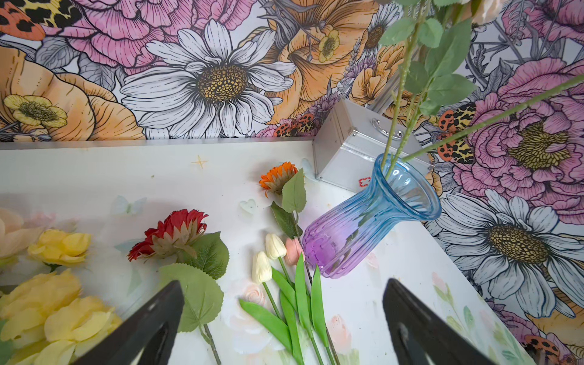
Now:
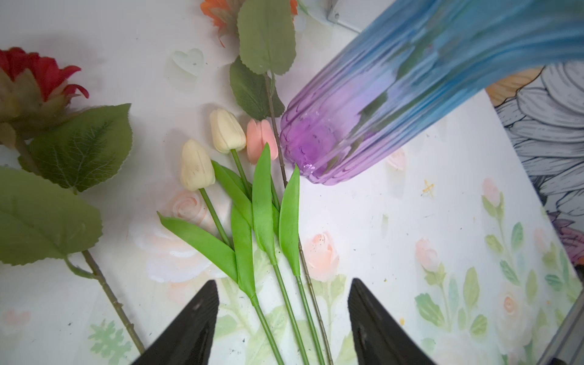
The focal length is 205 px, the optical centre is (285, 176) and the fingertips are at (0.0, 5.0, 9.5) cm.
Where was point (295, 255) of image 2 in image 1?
[324, 330]
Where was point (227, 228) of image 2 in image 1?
[279, 311]
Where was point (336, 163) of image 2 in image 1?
[337, 264]
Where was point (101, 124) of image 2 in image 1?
[210, 244]
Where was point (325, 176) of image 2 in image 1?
[332, 273]
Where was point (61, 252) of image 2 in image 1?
[196, 324]
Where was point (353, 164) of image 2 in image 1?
[347, 264]
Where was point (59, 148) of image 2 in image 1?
[193, 259]
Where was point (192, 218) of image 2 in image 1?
[258, 303]
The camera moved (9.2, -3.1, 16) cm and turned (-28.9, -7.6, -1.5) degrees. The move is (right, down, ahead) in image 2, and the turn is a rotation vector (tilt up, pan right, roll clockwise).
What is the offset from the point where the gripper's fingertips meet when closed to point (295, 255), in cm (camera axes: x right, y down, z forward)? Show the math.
In image 1: (324, 330)
Lens distortion: small, but non-square pixels can throw off triangulation
Depth: about 21.3 cm
Right of the camera: about 1.0 cm
Down from the camera: about 7.7 cm
From the fingertips = (right, down, depth) - fingertips = (1.0, 7.7, 21.3) - (0.0, 5.0, 9.5) = (1.0, 2.7, 11.8) cm
Between the fingers? no
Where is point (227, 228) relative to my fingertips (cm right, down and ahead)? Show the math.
In image 1: (279, 311)
Lens distortion: small
With the camera's turn undone = (279, 311) rotated by (28.9, 7.6, 1.5) degrees = (304, 192)
Parallax in x = 304 - 227 = 77 px
Pixels from centre = 304 - 285 = 19 px
Depth = (focal length * move right - pixels from centre * move ahead) / parallax = (205 * 9.2 - 19 * 16) / 77 = (1886 - 304) / 77 = 1582 / 77 = 20.5 cm
Right of the camera: about -5.9 cm
Down from the camera: about 4.9 cm
From the fingertips = (right, down, depth) - fingertips = (-5.9, 4.9, 20.5) - (0.0, 5.0, 9.5) = (-5.9, -0.1, 11.0) cm
Between the fingers? no
